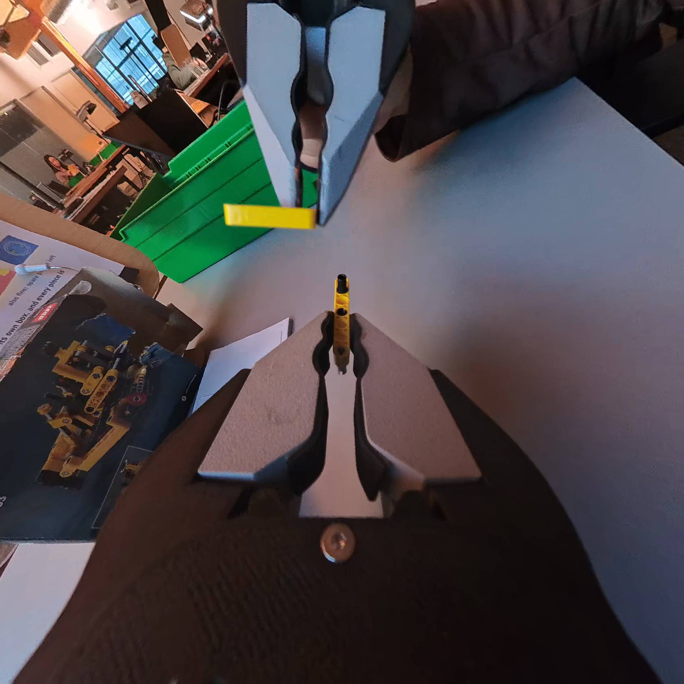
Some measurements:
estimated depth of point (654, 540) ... 10.0 cm
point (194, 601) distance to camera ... 4.3 cm
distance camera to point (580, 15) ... 21.1 cm
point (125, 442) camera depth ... 21.7 cm
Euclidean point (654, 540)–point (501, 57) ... 32.8 cm
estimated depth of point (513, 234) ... 19.5 cm
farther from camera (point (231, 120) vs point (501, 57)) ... Point (231, 120)
